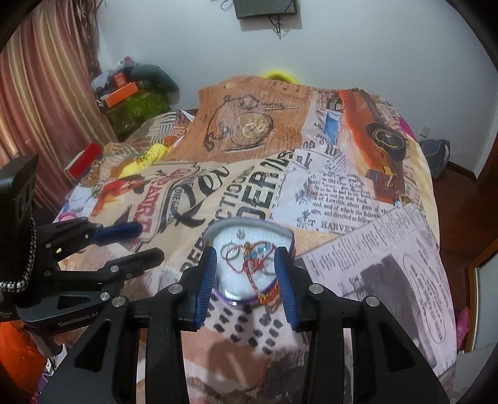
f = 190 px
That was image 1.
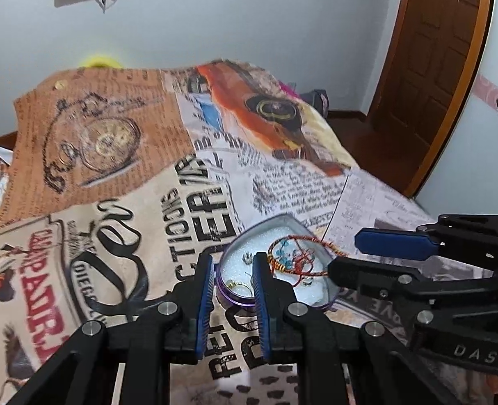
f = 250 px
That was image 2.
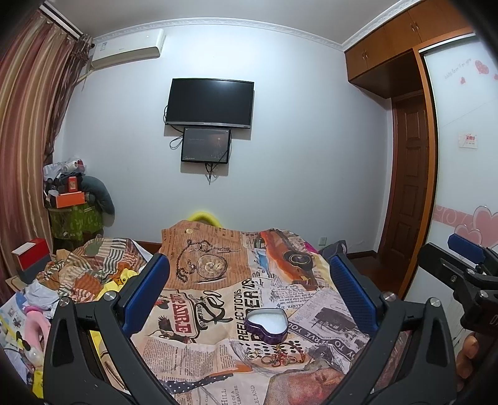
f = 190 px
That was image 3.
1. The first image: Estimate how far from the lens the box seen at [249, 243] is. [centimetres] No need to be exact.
Depth: 21 cm.
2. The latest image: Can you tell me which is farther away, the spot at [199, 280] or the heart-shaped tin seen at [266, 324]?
The spot at [199, 280], I'd say.
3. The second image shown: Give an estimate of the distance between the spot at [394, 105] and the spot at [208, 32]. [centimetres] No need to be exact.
151 cm or so.
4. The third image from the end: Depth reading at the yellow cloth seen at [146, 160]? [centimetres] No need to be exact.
56 cm or so.
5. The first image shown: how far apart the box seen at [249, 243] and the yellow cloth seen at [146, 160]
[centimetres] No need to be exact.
approx 51 cm
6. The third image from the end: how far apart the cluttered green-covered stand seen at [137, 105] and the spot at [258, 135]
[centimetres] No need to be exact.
My estimate is 128 cm.
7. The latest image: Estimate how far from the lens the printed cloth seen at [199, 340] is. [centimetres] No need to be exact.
Looks like 32 cm.
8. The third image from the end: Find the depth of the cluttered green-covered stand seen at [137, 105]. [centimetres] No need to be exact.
About 122 cm.
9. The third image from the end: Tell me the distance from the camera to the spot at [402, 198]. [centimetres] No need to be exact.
Approximately 24 cm.
